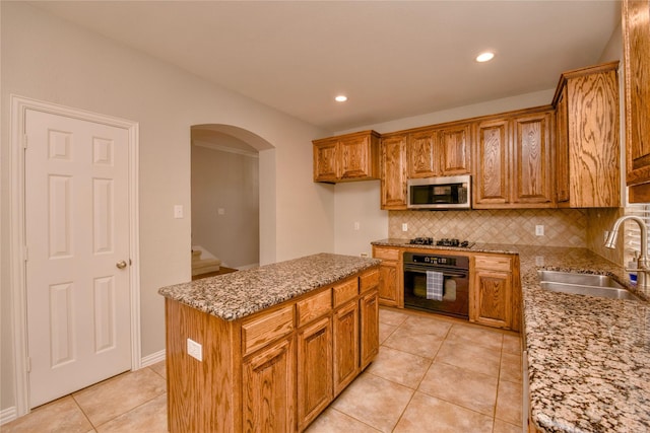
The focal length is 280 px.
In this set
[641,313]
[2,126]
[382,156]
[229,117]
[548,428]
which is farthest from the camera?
[382,156]

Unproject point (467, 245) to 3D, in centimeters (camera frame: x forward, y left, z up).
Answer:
(339, -173, -36)

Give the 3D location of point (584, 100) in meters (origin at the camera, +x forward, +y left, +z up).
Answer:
(2.13, -1.98, 0.88)

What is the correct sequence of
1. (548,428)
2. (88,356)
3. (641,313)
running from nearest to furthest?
1. (548,428)
2. (641,313)
3. (88,356)

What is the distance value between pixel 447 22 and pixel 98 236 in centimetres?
313

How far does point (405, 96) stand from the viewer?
11.1 feet

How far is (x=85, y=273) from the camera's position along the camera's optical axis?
2.13 meters

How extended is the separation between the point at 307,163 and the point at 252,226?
10.2 ft

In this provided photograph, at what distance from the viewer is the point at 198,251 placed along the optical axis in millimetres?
5730

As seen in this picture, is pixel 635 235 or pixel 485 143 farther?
pixel 485 143

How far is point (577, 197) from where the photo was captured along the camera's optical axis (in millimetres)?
2164

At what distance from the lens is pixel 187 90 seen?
2762 millimetres

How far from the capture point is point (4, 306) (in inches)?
70.7

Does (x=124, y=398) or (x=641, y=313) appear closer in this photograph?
(x=641, y=313)

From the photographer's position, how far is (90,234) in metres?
2.16

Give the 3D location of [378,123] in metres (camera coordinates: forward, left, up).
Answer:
(4.41, -0.84, 1.47)

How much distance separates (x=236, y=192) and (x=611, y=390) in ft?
21.4

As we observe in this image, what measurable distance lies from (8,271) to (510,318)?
4.24m

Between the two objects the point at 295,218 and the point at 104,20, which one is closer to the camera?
the point at 104,20

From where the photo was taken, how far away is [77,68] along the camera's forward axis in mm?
2096

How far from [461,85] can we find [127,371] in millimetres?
4258

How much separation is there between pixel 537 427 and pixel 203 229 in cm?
633

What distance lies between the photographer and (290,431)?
1495 mm
